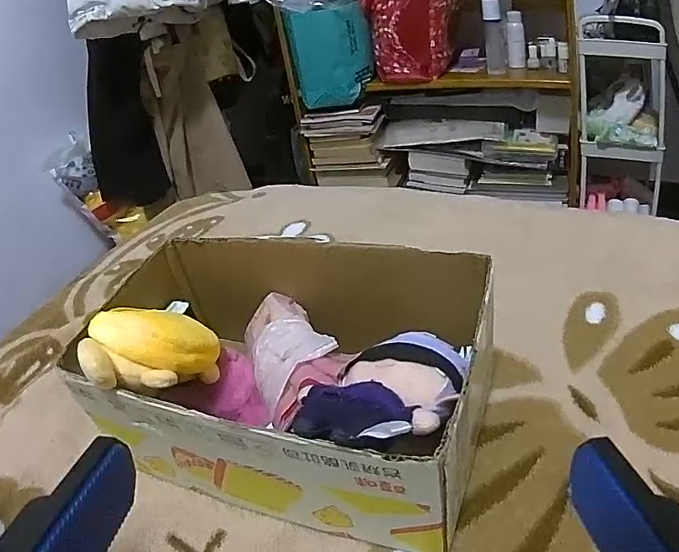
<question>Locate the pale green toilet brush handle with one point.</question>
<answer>no pale green toilet brush handle visible</answer>
<question>Less than 10 centimetres between the lens and the open cardboard box near x=288, y=475? True or false?</question>
<answer>false</answer>
<question>Locate a yellow plush toy with one point.</question>
<answer>x=153, y=345</answer>
<question>Let me know the depth of pixel x=527, y=142. Report lengths in cm.</question>
<answer>114.1</answer>
<question>For the log: distance between pixel x=534, y=302 and pixel x=118, y=132 in cm?</question>
<answer>107.8</answer>
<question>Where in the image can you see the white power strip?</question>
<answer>white power strip not visible</answer>
